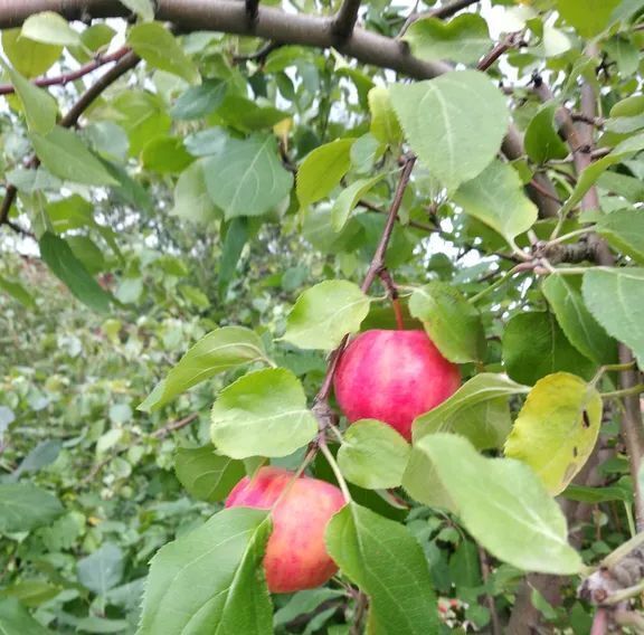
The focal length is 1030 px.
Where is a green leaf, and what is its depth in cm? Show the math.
Position in the image: (502, 505)
Endpoints: (426, 436), (576, 572)
Apparent span = √((576 - 426)² + (572 - 436)²) = 202 px
Real span ≈ 7.3 cm
Distance from the camera = focal length · real span / apparent span = 1030 · 7.3 / 202 = 37.2 cm
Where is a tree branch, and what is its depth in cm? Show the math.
Position in the image: (366, 284)
Endpoints: (316, 414), (415, 157)
Apparent span = √((415 - 316)² + (414 - 157)²) = 275 px
Real span ≈ 14.3 cm
Distance from the camera = focal length · real span / apparent span = 1030 · 14.3 / 275 = 53.6 cm
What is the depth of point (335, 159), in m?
0.589
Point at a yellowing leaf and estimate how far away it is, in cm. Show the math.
Position in the image: (557, 428)
Endpoints: (541, 480), (574, 375)
Apparent span = √((574 - 541)² + (480 - 375)²) = 110 px
Real span ≈ 4.9 cm
Distance from the camera = focal length · real span / apparent span = 1030 · 4.9 / 110 = 45.9 cm
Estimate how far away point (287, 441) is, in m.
0.477
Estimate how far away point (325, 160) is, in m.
0.586
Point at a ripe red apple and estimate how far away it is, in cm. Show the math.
Position in the image: (292, 525)
Endpoints: (274, 467), (311, 588)
Apparent span = √((311 - 274)² + (588 - 467)²) = 127 px
Real span ≈ 6.2 cm
Distance from the camera = focal length · real span / apparent span = 1030 · 6.2 / 127 = 50.3 cm
